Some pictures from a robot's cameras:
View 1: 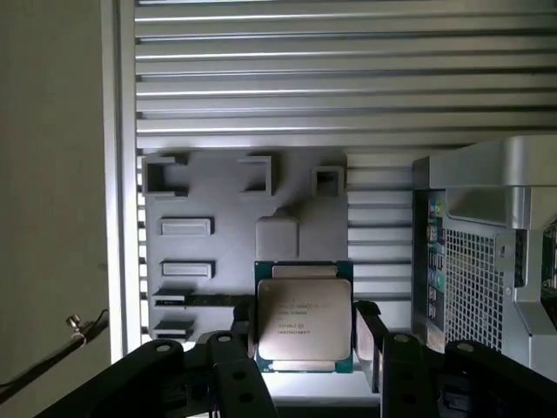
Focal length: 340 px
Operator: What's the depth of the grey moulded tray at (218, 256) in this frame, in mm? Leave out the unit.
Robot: 364
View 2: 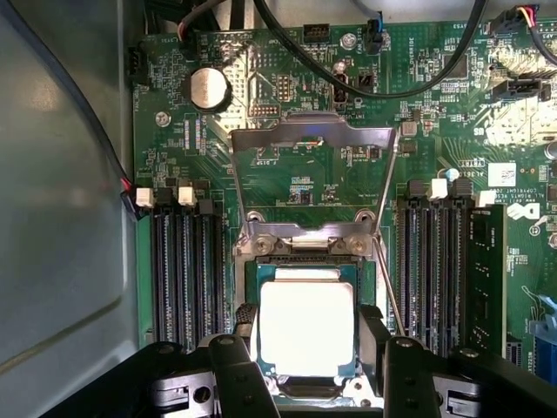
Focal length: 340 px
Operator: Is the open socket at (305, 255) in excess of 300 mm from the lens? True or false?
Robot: False
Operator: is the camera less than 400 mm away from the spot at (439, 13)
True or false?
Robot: True
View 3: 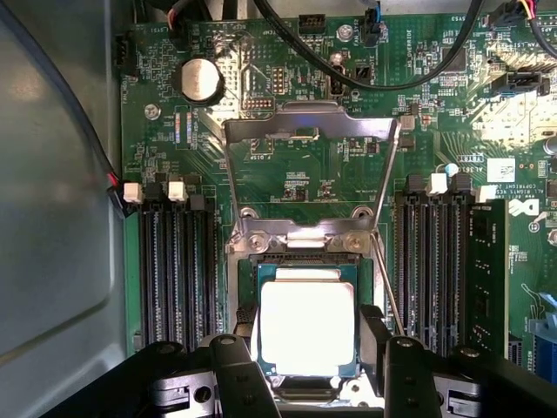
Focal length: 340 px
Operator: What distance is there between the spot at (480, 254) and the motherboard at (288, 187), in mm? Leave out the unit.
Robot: 91
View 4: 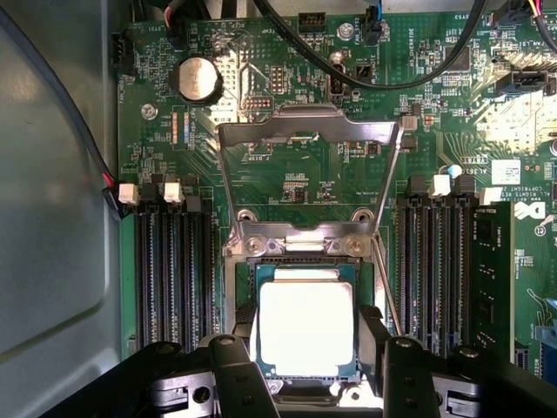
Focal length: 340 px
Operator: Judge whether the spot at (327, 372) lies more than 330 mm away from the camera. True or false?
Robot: False
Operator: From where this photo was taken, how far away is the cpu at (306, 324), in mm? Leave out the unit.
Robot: 156
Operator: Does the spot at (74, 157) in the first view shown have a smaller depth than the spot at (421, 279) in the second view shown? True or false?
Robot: False
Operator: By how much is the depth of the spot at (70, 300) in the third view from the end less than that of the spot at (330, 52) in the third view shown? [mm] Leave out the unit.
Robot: 33
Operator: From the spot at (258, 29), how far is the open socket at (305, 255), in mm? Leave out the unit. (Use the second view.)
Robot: 116
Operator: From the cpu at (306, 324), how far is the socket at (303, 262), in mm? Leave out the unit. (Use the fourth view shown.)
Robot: 28
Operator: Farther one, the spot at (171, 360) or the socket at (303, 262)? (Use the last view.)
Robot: socket at (303, 262)
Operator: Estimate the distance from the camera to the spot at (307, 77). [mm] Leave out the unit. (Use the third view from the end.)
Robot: 171
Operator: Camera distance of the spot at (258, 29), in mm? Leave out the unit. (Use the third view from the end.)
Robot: 172
